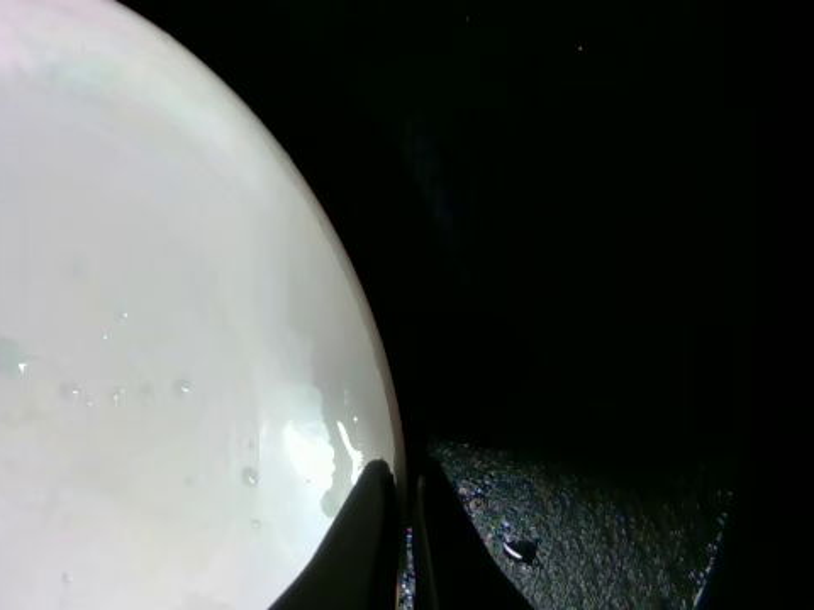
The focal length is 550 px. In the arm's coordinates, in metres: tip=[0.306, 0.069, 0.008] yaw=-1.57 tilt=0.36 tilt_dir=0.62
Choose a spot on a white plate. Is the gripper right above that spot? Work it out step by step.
White plate: pixel (170, 422)
Where the gripper would land: (411, 464)
Error right in the picture ≈ -0.055 m
Error up in the picture ≈ 0.004 m
Picture right, in the arm's axes = (cos(yaw), sin(yaw)) = (cos(-1.57), sin(-1.57)) = (0.001, -1.000)
Picture up, in the arm's axes = (-sin(yaw), cos(yaw)) = (1.000, 0.001)
Move = error right × picture right + error up × picture up = -0.055 × (0.001, -1.000) + 0.004 × (1.000, 0.001) = (0.004, 0.055) m
Goal = tip + move = (0.306, 0.069) + (0.004, 0.055) = (0.310, 0.124) m
Length of the move = √(0.004² + 0.055²) = 0.055 m
Lined up (within 0.02 m)? 0.055 ≥ 0.02, so no
